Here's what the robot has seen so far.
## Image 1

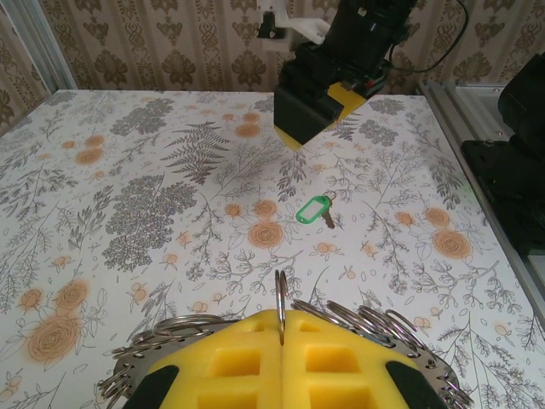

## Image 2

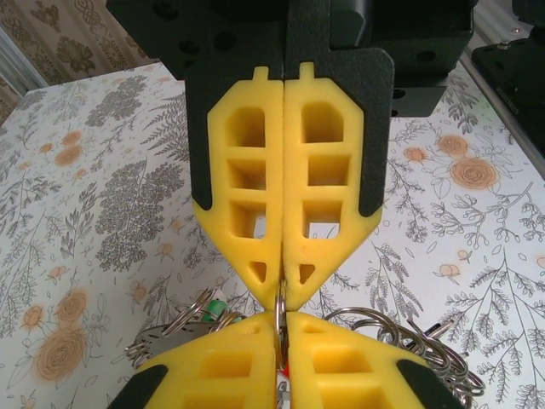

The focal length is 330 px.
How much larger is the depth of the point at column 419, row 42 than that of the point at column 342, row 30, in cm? approximately 2.1 cm
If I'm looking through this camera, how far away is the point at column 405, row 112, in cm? approximately 13.1 cm
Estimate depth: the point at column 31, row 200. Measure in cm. approximately 41.4 cm
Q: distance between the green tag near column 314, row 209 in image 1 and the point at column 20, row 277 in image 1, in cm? approximately 32.3 cm
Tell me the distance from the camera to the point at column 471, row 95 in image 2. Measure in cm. approximately 37.1 cm
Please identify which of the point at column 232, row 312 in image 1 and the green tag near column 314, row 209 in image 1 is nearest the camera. the point at column 232, row 312 in image 1
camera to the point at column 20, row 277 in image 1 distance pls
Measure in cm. approximately 33.8 cm
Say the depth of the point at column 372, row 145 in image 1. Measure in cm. approximately 49.2 cm
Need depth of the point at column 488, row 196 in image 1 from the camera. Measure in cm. approximately 40.6 cm
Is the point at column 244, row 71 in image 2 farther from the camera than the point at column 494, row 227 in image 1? no
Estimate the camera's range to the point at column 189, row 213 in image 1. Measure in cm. approximately 39.9 cm
